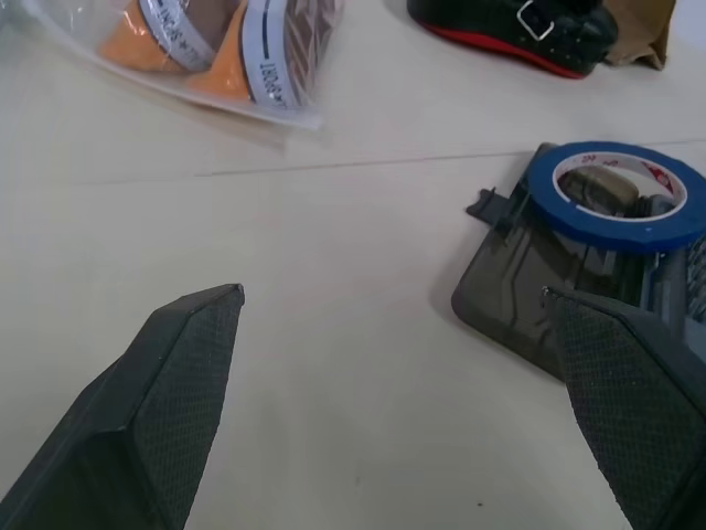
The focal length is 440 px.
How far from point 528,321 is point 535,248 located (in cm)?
6.1

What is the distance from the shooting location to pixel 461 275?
0.243m

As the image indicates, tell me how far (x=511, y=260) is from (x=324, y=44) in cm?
27.1

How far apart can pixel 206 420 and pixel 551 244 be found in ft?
0.794

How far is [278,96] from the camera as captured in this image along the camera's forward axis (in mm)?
286

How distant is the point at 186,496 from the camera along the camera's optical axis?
0.070 metres

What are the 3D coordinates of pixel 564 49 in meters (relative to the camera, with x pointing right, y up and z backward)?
(0.219, 0.226, -0.447)

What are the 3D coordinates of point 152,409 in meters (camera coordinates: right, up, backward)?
(-0.028, -0.020, -0.061)

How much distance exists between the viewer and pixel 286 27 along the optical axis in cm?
28.2

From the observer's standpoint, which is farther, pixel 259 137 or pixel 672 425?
pixel 259 137

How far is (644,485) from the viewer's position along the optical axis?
0.066m

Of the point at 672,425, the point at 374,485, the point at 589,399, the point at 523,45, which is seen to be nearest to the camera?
the point at 672,425

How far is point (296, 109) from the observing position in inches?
11.55

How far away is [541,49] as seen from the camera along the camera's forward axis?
44.8 cm

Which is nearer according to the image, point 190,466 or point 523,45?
point 190,466

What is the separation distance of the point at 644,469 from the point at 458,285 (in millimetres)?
163

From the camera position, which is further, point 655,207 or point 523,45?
point 523,45

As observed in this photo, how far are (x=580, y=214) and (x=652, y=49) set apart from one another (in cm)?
41.6

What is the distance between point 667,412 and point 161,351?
0.075 m

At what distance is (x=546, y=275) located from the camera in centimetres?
24.6

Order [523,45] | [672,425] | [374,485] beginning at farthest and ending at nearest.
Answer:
[523,45], [374,485], [672,425]

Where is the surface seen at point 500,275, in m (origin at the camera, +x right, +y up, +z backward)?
(0.080, -0.005, -0.238)

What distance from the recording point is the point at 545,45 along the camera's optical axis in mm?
445
